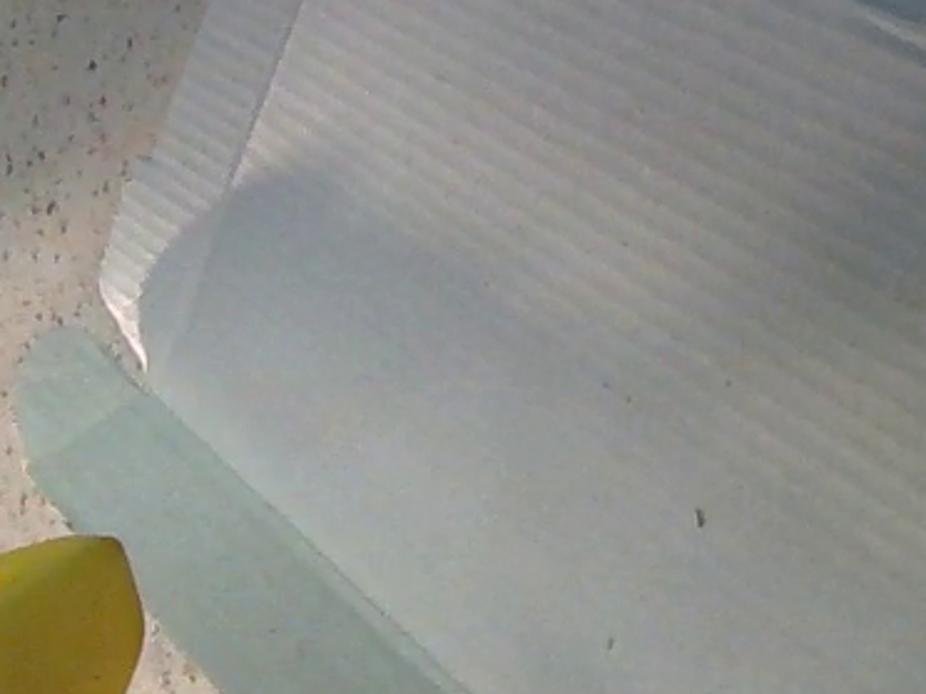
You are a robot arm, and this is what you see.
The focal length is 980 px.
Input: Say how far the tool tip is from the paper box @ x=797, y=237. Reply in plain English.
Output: Measured from the fingertips, the paper box @ x=797, y=237 is 62 millimeters away.
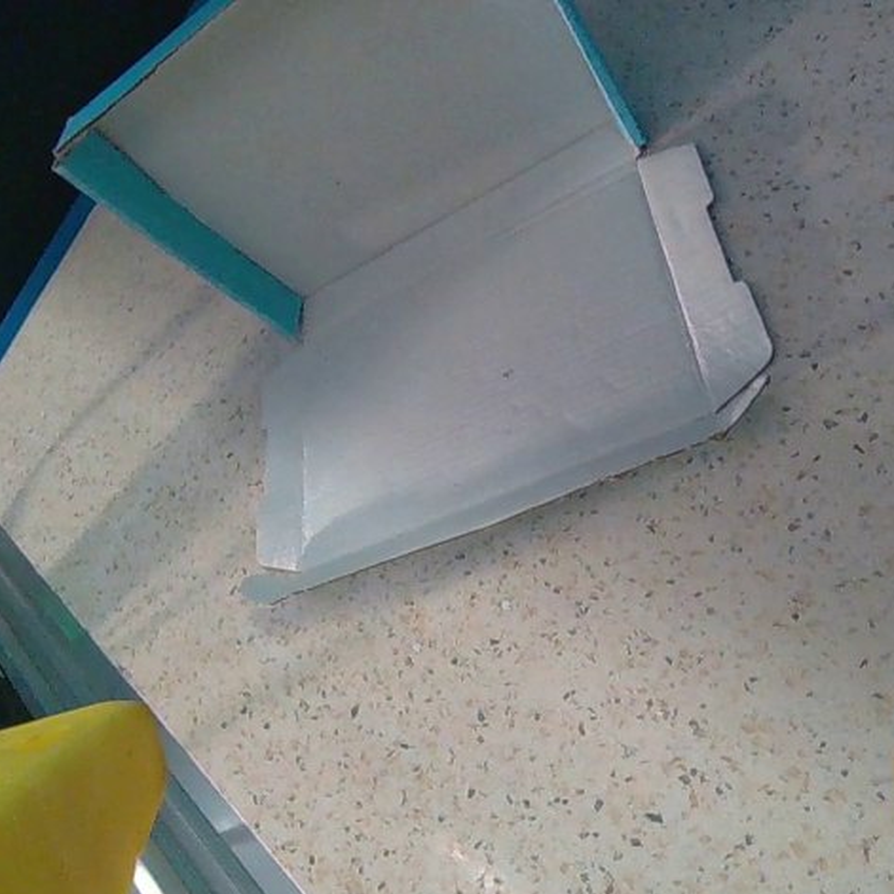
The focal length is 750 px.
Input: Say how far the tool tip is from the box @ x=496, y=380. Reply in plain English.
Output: Measured from the fingertips, the box @ x=496, y=380 is 228 millimeters away.
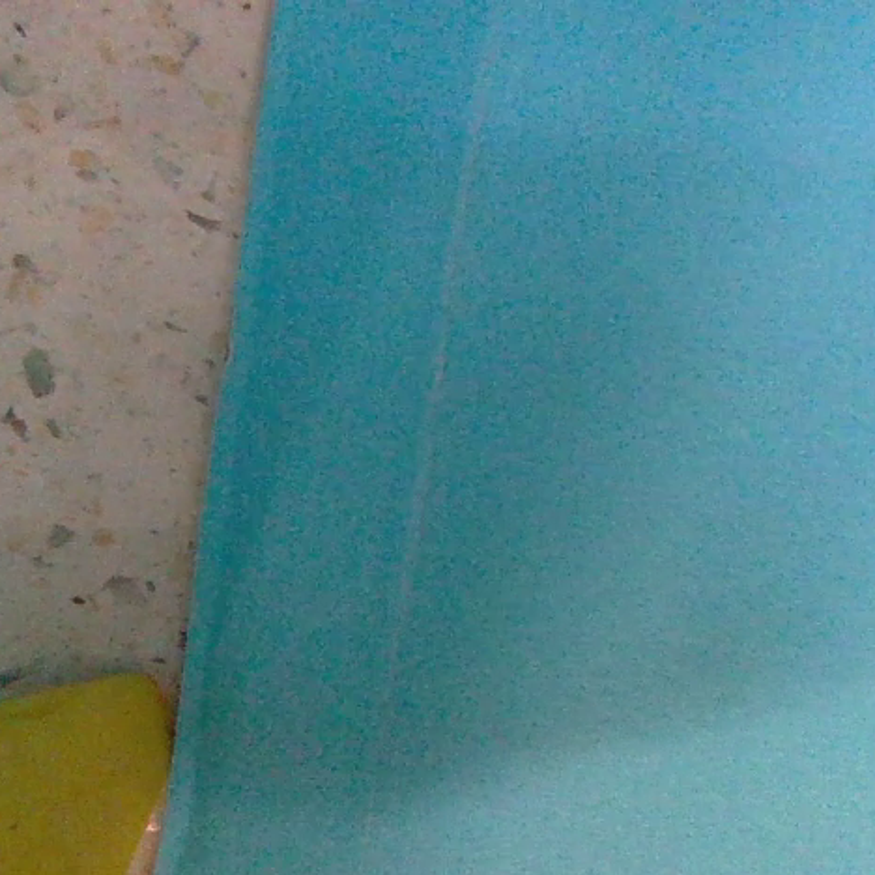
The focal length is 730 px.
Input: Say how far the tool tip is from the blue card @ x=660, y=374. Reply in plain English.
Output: Measured from the fingertips, the blue card @ x=660, y=374 is 50 millimeters away.
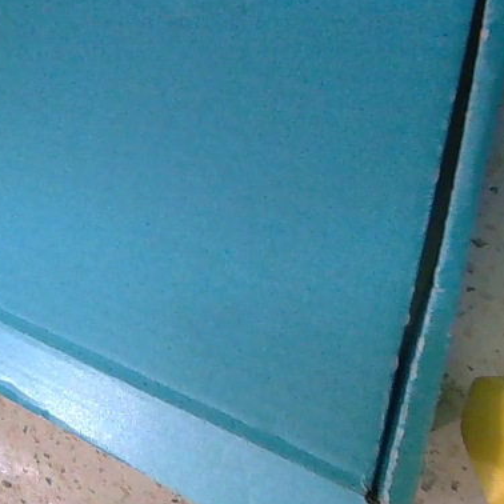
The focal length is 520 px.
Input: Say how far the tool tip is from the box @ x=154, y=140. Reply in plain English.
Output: Measured from the fingertips, the box @ x=154, y=140 is 54 millimeters away.
